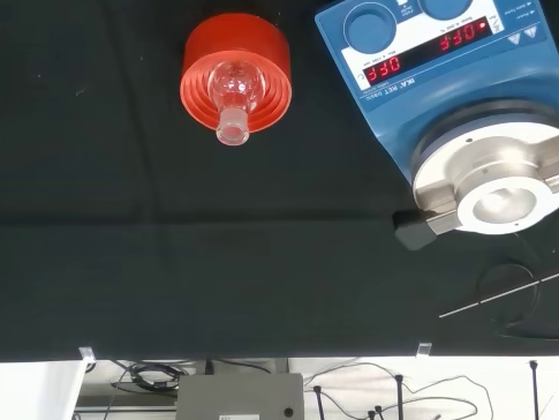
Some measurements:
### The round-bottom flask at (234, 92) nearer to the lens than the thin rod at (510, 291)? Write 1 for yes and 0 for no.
1

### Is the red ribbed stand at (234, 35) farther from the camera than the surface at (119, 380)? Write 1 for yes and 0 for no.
0

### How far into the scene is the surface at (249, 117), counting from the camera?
616 millimetres

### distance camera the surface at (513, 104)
576 millimetres

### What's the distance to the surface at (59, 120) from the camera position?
680 millimetres

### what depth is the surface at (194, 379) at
2357 millimetres

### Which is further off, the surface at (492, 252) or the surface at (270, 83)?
the surface at (492, 252)

